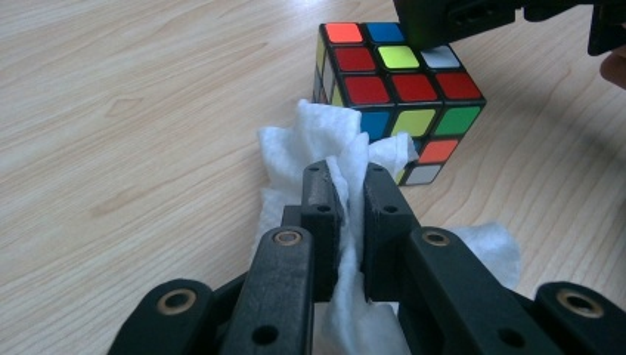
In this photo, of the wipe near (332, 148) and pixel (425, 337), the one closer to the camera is pixel (425, 337).
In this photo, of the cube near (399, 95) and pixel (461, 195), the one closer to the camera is the cube near (399, 95).
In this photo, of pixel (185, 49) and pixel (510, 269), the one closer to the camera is pixel (510, 269).
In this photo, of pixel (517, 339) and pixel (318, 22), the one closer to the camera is pixel (517, 339).
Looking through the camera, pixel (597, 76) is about 234 mm away.
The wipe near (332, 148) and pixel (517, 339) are 67 mm apart.
